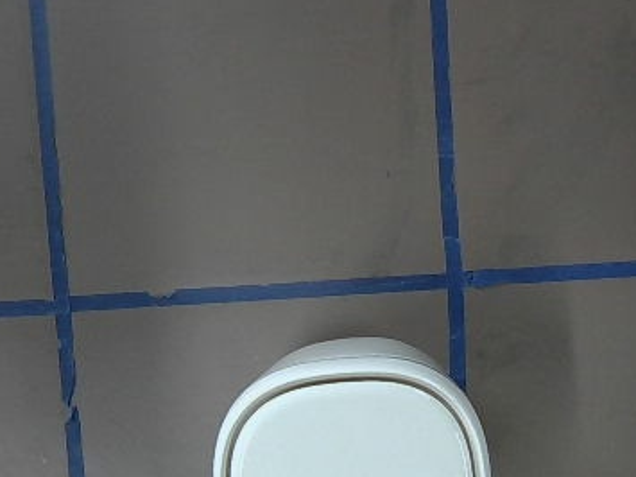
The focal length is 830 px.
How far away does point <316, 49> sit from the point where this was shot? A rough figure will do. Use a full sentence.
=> Relative to the camera, point <316, 49> sits at a depth of 52 cm.
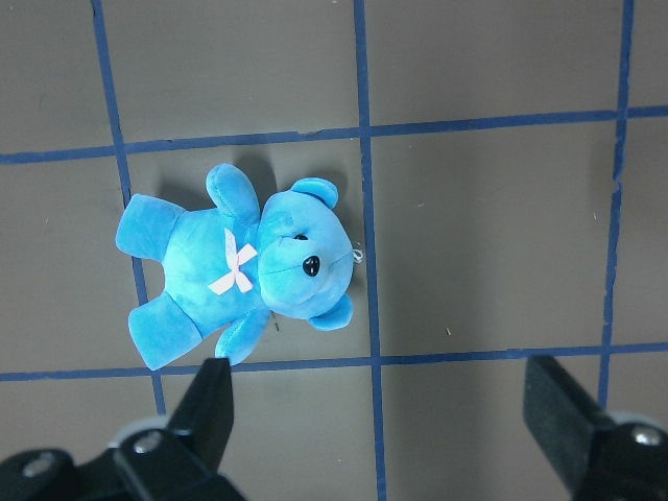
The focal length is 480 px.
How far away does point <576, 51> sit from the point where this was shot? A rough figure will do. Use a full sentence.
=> Relative to the camera, point <576, 51> sits at a depth of 44 cm.
